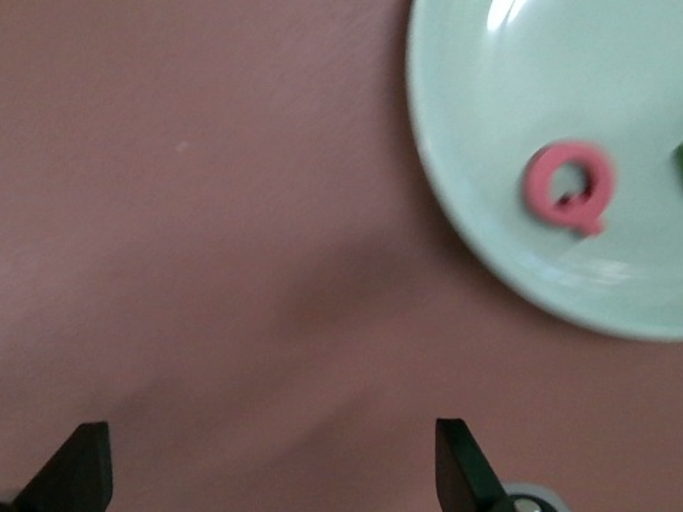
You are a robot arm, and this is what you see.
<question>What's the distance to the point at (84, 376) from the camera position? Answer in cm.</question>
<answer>Close to 22.2 cm.</answer>
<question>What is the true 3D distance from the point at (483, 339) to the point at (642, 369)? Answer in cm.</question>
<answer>That's roughly 6.9 cm.</answer>
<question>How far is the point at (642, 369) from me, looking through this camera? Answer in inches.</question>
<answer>Roughly 9.3 in.</answer>
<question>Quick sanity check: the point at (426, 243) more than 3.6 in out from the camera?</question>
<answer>yep</answer>
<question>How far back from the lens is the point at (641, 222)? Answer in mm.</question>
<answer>Somewhere near 222 mm.</answer>
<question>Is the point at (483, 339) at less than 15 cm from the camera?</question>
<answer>nope</answer>
